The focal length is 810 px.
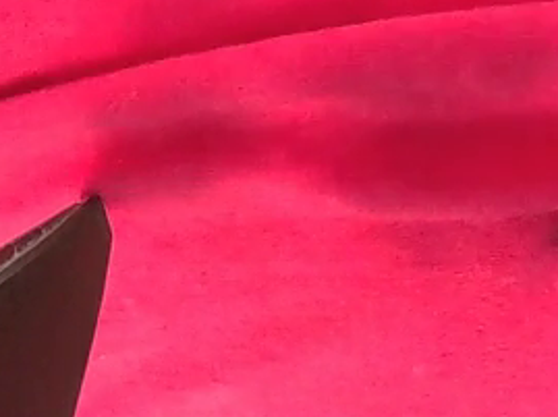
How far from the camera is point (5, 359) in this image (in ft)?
0.365

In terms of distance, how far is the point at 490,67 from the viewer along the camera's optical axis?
0.134 meters

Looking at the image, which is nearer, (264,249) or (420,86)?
(420,86)

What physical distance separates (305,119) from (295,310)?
0.149 feet

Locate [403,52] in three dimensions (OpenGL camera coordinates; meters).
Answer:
(0.021, 0.026, -0.135)

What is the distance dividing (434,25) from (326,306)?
0.064 m

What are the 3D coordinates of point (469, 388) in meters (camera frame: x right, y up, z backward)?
(0.041, -0.038, -0.174)

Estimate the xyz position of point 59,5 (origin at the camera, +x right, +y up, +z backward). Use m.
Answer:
(-0.039, 0.037, -0.145)

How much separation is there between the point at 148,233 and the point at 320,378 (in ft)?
0.161

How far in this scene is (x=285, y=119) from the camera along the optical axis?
0.475 feet

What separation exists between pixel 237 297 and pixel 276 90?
0.050m

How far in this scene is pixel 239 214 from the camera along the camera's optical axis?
158 millimetres

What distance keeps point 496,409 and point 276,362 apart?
0.048 meters

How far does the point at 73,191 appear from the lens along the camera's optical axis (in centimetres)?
16.0

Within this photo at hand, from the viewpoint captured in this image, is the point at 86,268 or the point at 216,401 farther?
the point at 216,401

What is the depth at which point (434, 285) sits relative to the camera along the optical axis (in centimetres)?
16.3

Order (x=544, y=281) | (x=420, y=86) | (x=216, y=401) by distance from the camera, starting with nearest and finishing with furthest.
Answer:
1. (x=420, y=86)
2. (x=544, y=281)
3. (x=216, y=401)

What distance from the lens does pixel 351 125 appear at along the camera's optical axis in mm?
144

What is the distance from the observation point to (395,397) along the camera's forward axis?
178 mm

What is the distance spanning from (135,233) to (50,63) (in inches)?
1.47

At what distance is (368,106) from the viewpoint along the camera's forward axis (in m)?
0.142

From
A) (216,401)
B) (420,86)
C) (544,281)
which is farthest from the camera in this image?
(216,401)
